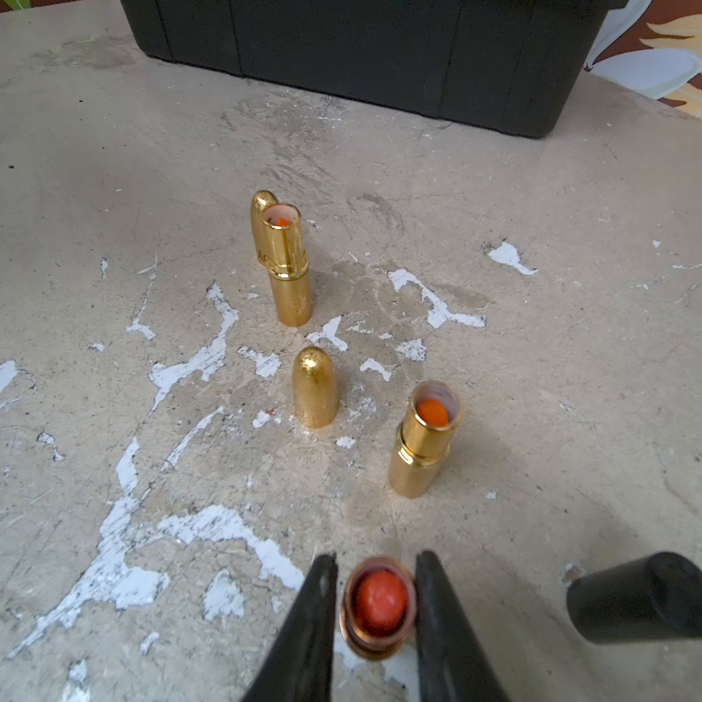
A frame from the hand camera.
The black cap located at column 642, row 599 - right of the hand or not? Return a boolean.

true

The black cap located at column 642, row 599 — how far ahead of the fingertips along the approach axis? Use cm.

about 0.9 cm

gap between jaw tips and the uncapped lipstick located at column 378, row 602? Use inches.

about 0.3 in

